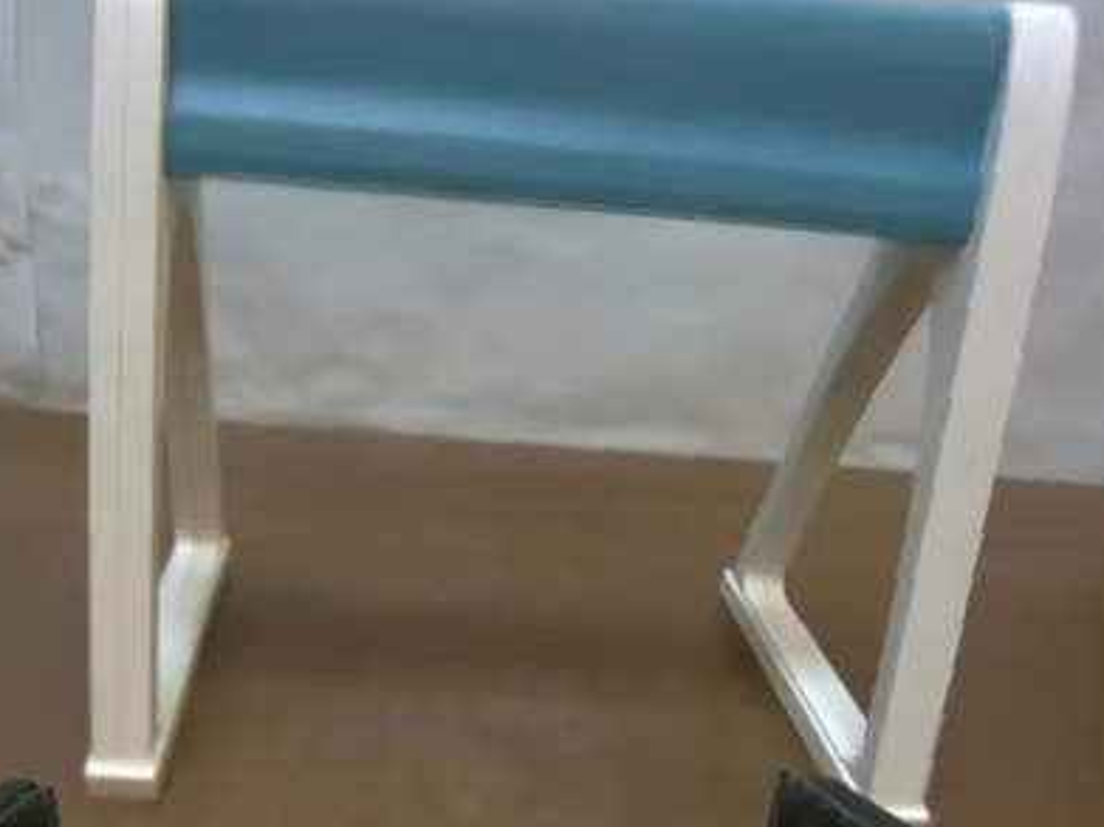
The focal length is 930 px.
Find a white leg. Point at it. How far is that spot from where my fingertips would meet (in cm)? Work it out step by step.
Where the fingertips would meet: pixel (421, 790), depth ≈ 9.9 cm
White leg: pixel (984, 292), depth ≈ 29.8 cm
Ahead = object depth − fingertip depth = 29.8 − 9.9 = 19.9 cm
Right of the fingertips ≈ 18.3 cm
Down from the fingertips ≈ -10.0 cm
Straight-line distance = √(ahead² + right² + down²) = √(19.9² + 18.3² + (-10.0)²) = 28.8 cm
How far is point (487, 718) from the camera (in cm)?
39.2
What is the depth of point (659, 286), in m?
0.605
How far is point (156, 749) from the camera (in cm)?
34.1
